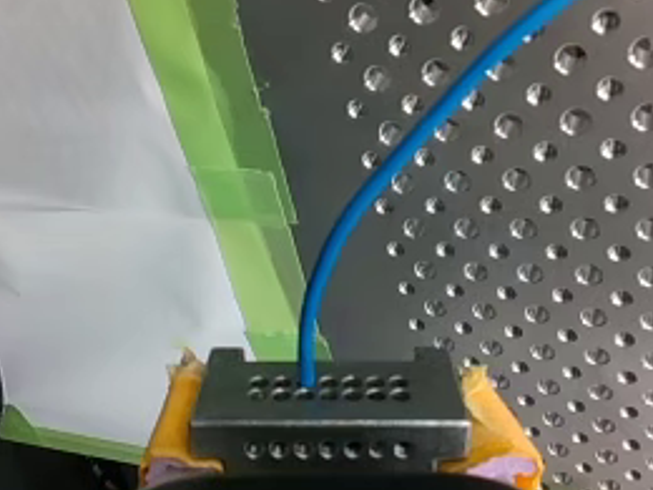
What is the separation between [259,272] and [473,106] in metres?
0.130

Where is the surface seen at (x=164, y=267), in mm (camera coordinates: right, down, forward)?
(-78, 11, 361)

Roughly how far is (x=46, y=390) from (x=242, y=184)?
0.927ft

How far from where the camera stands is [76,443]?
0.532m

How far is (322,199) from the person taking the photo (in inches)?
11.47

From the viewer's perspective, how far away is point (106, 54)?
29.2 cm

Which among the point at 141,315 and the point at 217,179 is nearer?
the point at 217,179

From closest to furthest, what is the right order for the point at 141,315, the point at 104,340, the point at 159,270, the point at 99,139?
the point at 99,139 → the point at 159,270 → the point at 141,315 → the point at 104,340

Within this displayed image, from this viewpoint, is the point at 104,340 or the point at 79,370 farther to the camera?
the point at 79,370

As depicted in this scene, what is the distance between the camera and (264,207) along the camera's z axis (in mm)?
306

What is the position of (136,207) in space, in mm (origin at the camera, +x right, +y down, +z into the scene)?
(-86, -17, 342)

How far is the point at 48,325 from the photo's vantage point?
17.92 inches

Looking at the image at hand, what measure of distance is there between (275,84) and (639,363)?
0.552ft

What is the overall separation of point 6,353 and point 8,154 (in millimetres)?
198

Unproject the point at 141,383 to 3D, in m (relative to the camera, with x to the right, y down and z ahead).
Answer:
(-0.109, 0.081, 0.439)

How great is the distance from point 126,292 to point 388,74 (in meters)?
0.204

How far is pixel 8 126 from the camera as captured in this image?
0.353 m

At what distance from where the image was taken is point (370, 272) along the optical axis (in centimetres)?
30.7

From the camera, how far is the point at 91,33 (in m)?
0.289

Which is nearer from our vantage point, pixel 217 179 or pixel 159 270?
pixel 217 179

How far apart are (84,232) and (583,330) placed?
239 mm

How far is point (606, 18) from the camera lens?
0.213 m

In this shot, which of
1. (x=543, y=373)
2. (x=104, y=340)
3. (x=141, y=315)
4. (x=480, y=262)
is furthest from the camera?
(x=104, y=340)
